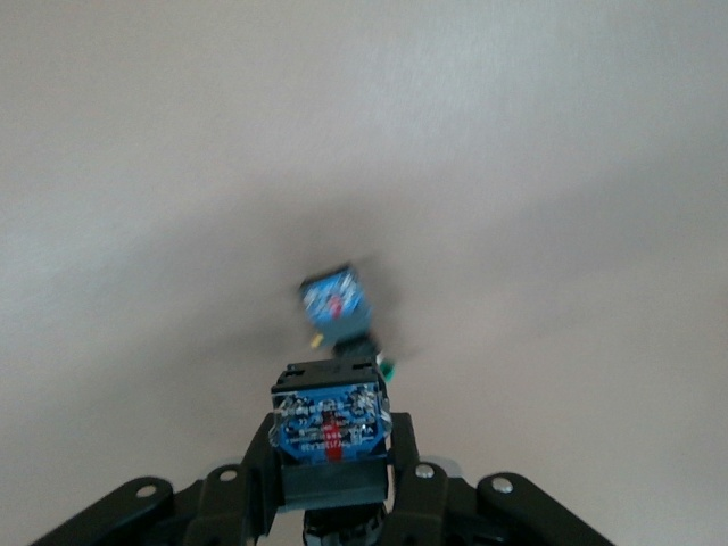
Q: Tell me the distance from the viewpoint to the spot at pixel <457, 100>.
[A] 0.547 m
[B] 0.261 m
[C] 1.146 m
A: B
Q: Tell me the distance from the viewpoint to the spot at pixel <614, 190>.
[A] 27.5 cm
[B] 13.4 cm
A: A
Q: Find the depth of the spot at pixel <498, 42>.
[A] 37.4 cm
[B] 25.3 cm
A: B
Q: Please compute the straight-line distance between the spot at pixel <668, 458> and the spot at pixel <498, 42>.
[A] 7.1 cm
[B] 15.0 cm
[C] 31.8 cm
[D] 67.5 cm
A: C
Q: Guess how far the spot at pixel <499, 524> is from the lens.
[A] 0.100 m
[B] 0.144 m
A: A
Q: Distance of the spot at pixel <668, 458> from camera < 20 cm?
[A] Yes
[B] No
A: B
